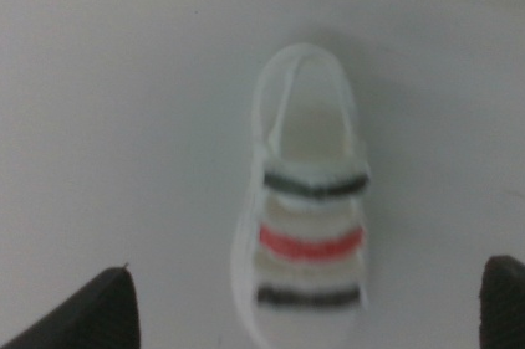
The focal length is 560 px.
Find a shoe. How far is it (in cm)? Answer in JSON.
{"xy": [297, 257], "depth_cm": 24.6}
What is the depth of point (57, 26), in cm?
25.6
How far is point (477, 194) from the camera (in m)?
0.271
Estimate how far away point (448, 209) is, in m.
0.268
